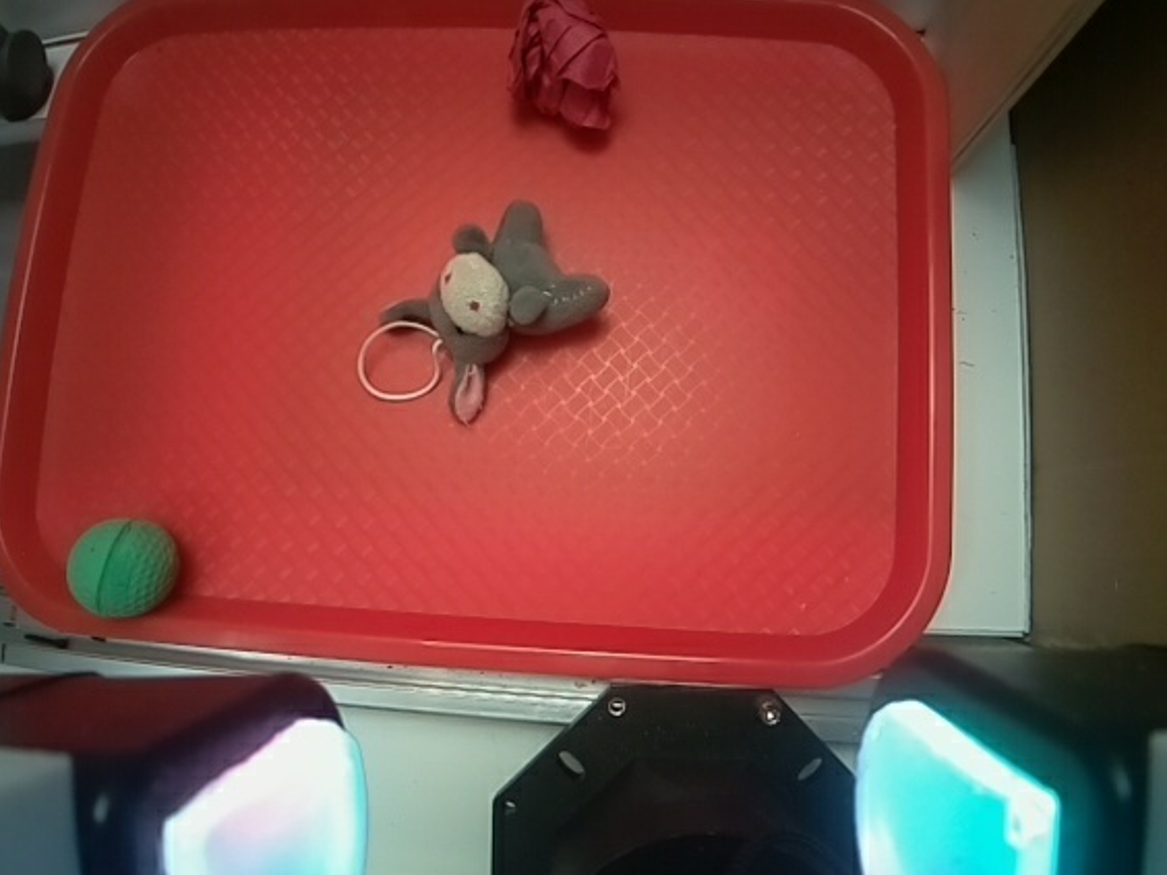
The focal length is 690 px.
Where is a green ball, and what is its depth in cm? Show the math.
Position in the image: (123, 565)
Edge pixels: (67, 568), (178, 568)
Span in pixels = 178 - 67 = 111 px
Actual span ≈ 4.2 cm
Depth = focal length * actual span / span in pixels = 690 * 4.2 / 111 = 26.1 cm
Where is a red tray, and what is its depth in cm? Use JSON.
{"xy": [785, 609], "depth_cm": 29.1}
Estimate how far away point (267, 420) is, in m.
0.30
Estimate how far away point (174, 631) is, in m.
0.28
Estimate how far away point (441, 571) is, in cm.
29.5
